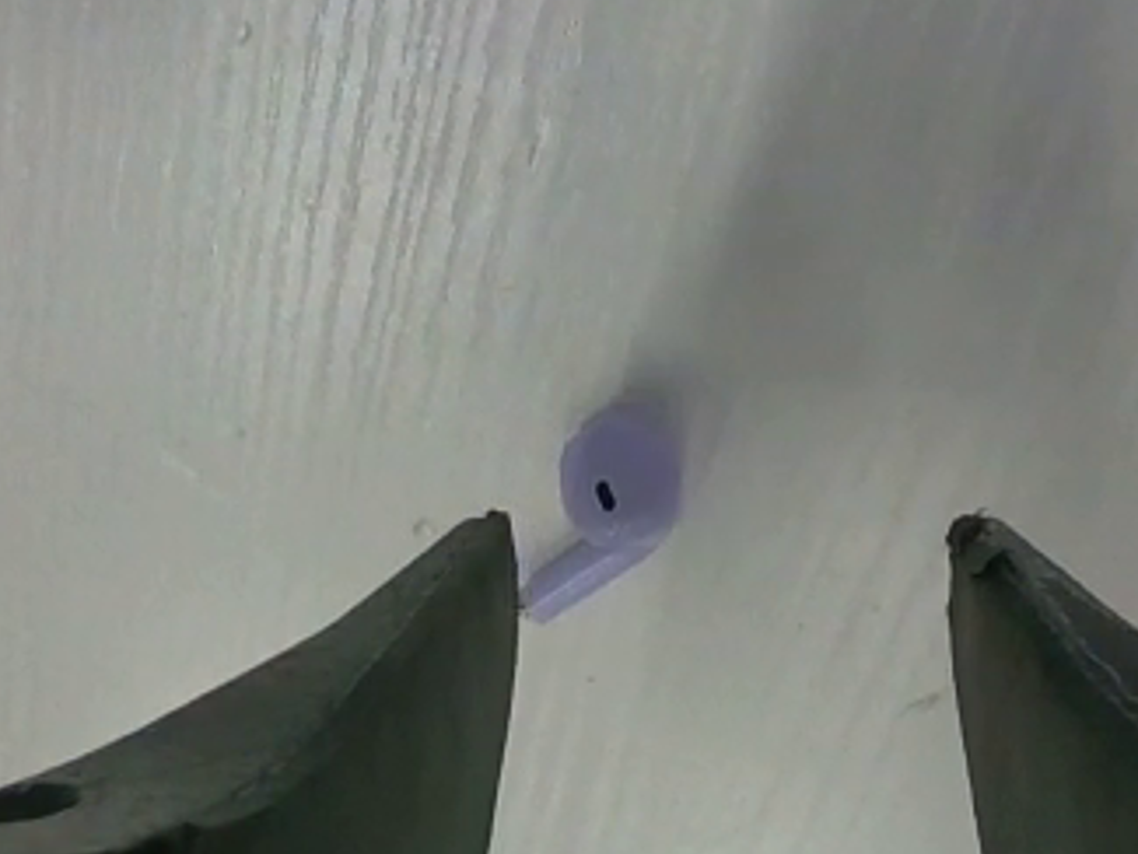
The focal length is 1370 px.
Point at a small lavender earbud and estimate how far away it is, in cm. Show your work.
Position in the image: (621, 456)
Edges: (588, 595), (642, 407)
Size in the image = √((642 - 588)² + (595 - 407)²) = 196 px
True size ≈ 2.6 cm
Distance = focal length × true size / size in the image = 1370 × 2.6 / 196 = 18.2 cm
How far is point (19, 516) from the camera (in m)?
0.187
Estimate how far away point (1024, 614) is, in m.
0.112
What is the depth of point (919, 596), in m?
0.181
